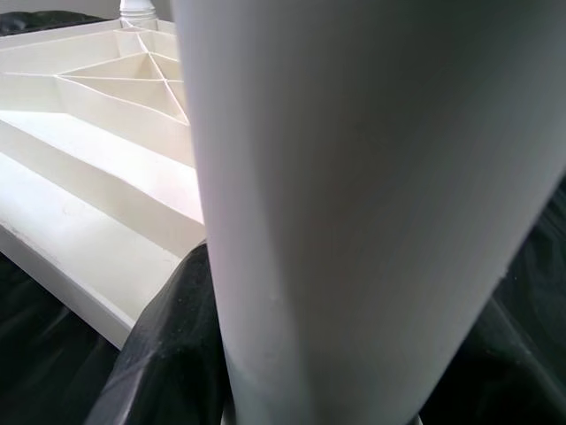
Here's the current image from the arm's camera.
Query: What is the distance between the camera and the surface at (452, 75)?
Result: 0.042 m
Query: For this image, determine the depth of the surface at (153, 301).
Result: 0.062 m
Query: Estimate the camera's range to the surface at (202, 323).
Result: 0.057 m
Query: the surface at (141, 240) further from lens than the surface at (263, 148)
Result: yes
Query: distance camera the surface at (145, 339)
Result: 0.055 m
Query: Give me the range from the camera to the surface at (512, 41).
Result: 0.040 m
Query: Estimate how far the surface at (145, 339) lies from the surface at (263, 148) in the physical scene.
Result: 0.035 m
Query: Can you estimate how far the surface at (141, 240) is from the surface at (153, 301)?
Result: 0.134 m
